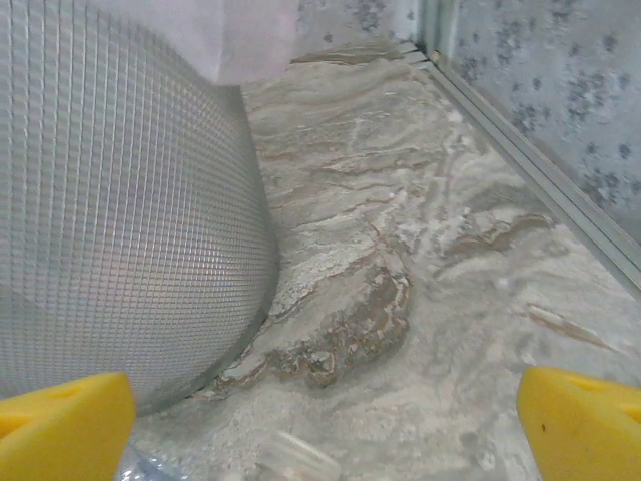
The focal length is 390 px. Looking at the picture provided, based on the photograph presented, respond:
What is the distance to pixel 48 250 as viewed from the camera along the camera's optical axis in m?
0.13

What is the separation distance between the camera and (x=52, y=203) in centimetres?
12.0

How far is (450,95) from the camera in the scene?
430 millimetres

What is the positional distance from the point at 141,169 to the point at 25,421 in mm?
92

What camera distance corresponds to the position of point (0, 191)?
10.9 centimetres

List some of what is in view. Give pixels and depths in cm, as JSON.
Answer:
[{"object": "ribbed bin wall", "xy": [120, 230], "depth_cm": 14.2}]

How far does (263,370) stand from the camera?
0.26 meters

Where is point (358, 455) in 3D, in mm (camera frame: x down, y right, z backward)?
(122, 21, -221)

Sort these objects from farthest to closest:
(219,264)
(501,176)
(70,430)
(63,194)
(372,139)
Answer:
(372,139), (501,176), (219,264), (63,194), (70,430)

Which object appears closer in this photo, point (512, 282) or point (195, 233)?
point (195, 233)

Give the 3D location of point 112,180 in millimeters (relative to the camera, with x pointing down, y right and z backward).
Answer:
(-21, -72, -133)

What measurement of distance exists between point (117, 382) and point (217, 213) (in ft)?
0.35

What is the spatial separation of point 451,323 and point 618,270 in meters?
0.13

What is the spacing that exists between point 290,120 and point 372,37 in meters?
0.20

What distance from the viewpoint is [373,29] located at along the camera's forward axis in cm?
51.2

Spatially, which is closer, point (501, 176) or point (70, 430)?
point (70, 430)

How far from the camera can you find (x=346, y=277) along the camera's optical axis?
295mm

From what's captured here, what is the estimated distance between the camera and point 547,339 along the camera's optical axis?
24.8 cm
